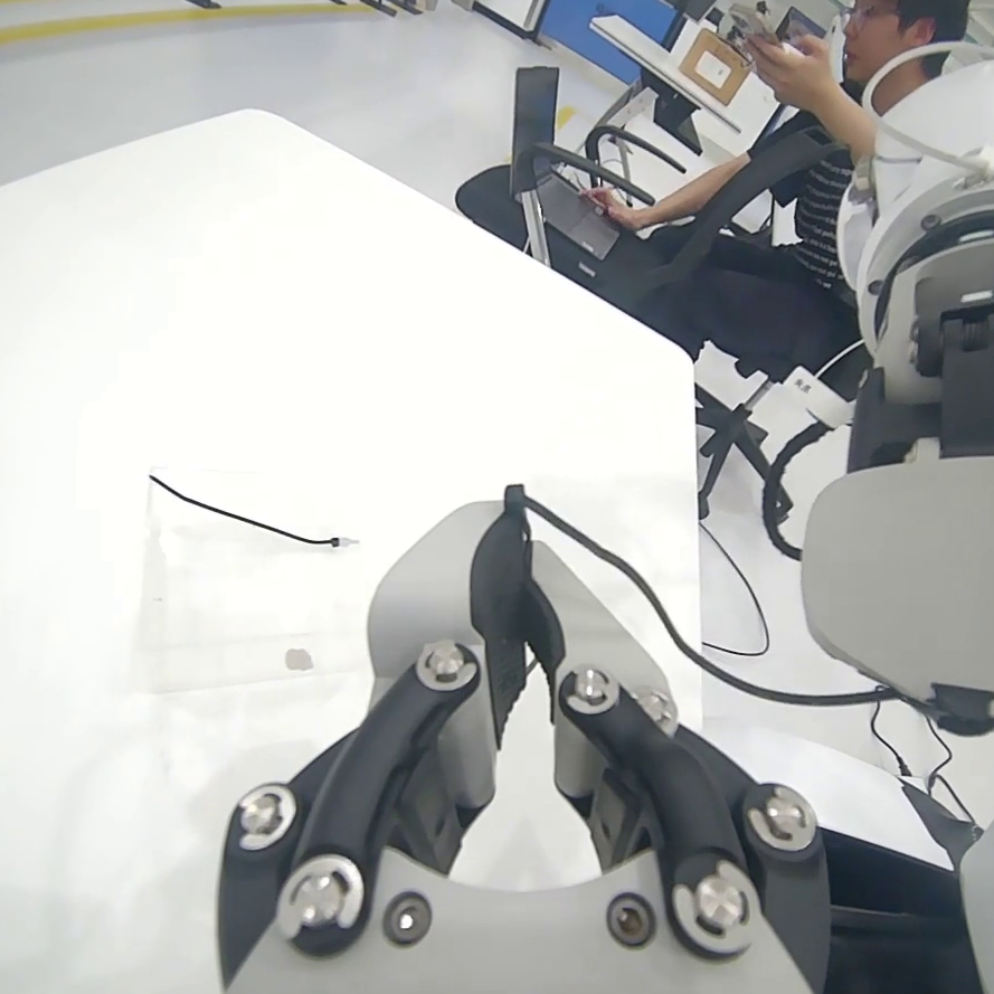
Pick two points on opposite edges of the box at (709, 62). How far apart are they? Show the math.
Real span ≈ 24.6 cm
Opposite edges: (690, 48), (741, 86)
Span in pixels = √((741 − 690)² + (86 − 48)²) = 64 px
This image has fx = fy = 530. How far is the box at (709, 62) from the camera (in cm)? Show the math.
Depth = focal length × real span ÷ span in pixels = 530 × 24.6 ÷ 64 = 203.7 cm
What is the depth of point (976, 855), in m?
0.41
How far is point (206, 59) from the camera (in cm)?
199.0
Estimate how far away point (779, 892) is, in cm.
6.5
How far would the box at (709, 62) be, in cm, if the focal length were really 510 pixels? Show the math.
Depth = focal length × real span ÷ span in pixels = 510 × 24.6 ÷ 64 = 196.0 cm
